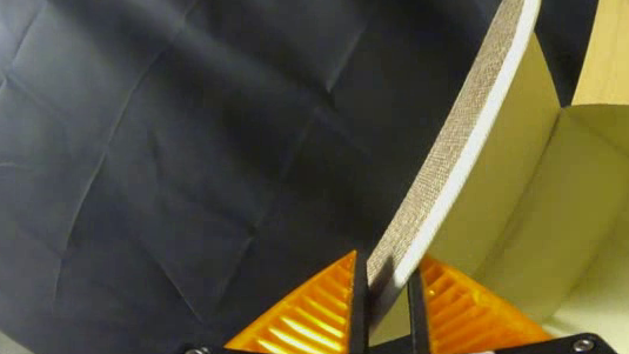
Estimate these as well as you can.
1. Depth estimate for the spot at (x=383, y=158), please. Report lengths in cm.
About 81.8 centimeters from the camera.
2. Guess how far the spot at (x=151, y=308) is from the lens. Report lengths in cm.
Approximately 78.8 centimeters.
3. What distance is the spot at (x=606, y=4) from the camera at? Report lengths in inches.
Approximately 18.3 inches.
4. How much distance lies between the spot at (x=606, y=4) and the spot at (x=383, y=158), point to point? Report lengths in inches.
About 22.7 inches, straight-line.
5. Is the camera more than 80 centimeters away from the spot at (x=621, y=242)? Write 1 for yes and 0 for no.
0
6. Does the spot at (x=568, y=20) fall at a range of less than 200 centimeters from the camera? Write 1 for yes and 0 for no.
1
